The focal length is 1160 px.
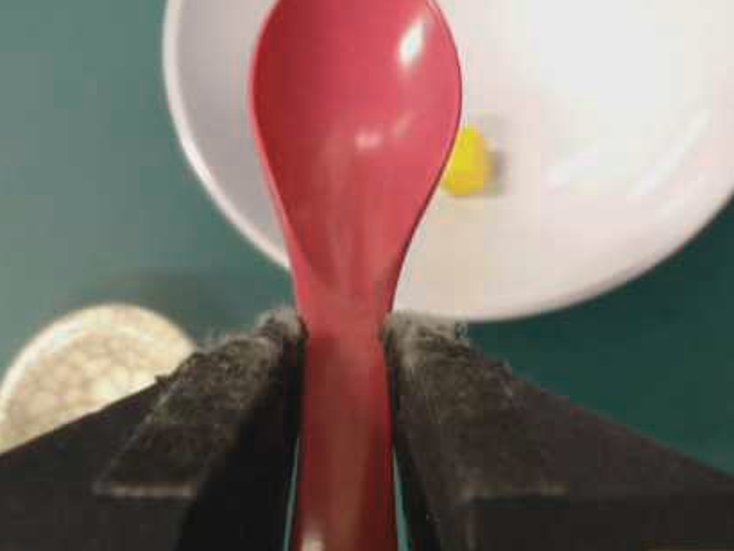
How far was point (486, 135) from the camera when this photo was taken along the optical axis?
0.35 meters

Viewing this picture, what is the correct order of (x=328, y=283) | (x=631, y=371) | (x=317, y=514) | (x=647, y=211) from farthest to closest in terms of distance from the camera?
(x=631, y=371)
(x=647, y=211)
(x=328, y=283)
(x=317, y=514)

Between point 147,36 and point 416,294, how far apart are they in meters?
0.14

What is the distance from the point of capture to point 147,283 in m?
0.35

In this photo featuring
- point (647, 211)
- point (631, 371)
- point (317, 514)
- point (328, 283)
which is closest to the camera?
point (317, 514)

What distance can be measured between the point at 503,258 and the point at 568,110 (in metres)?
0.05

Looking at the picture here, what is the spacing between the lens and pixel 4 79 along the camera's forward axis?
1.236 feet

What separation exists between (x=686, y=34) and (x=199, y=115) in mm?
132

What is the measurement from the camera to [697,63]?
0.31m

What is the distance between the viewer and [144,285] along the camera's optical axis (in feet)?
1.16

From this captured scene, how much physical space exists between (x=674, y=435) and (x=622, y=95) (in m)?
0.10

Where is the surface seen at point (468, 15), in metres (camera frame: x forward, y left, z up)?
(0.359, -0.031, 0.080)

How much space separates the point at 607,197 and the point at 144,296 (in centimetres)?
14.0

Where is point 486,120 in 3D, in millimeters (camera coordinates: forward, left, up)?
(355, -36, 47)

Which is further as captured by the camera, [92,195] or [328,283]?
[92,195]

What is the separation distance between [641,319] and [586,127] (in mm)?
59

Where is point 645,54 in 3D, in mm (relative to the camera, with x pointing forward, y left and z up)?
(327, -78, 62)

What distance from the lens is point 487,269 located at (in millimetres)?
327

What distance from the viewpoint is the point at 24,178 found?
0.36 meters

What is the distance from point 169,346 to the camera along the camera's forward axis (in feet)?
1.04

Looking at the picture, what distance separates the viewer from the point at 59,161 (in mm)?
367

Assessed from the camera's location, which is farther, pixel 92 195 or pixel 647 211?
pixel 92 195
